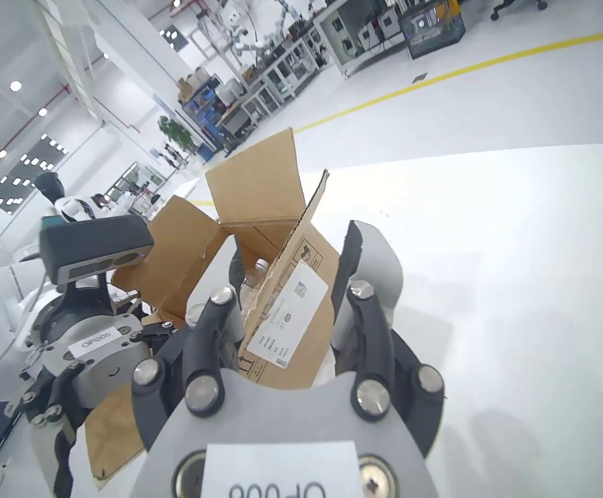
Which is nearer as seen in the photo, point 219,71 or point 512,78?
point 512,78

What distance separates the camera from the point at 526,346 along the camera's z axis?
0.21 metres

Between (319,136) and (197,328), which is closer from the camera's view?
(197,328)

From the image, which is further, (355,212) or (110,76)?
(110,76)

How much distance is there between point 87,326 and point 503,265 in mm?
444

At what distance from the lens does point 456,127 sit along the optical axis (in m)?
1.32

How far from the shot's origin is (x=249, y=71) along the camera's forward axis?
193.28 inches

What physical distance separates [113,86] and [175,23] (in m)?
2.39

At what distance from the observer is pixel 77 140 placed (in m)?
6.02

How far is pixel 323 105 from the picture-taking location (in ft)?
10.44

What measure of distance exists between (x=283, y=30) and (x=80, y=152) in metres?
6.07

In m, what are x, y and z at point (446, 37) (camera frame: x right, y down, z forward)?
(1.472, -1.946, 1.918)

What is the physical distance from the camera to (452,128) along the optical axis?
133.2cm

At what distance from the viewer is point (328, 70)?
14.391 ft

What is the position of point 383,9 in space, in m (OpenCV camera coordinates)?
(1.105, -2.791, 2.444)

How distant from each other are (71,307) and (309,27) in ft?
21.28

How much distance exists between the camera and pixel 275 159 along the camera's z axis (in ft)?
1.00

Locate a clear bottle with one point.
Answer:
(256, 270)
